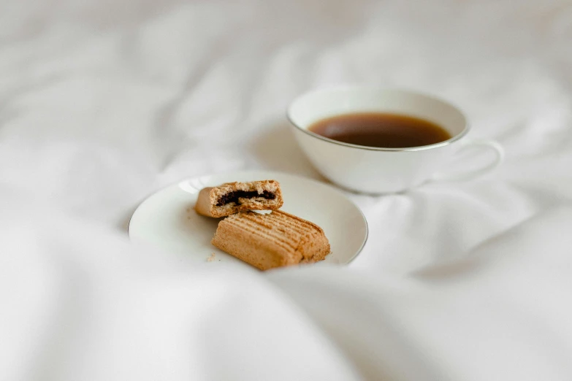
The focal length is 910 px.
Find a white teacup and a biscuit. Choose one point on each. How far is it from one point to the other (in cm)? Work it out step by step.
White teacup: at (375, 158), depth ≈ 50.6 cm
Biscuit: at (271, 239), depth ≈ 45.7 cm
Offset across the image ≈ 7.1 cm
Depth offset = 50.6 - 45.7 = 4.9 cm
Straight-line distance = √(offset across the image² + depth offset²) = √(7.1² + 4.9²) = 8.6 cm
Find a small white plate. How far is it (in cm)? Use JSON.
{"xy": [199, 230], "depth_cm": 49.1}
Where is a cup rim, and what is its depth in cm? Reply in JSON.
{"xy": [379, 148], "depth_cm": 50.2}
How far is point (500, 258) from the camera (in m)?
0.413
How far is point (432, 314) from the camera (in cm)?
37.9
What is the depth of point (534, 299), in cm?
39.1
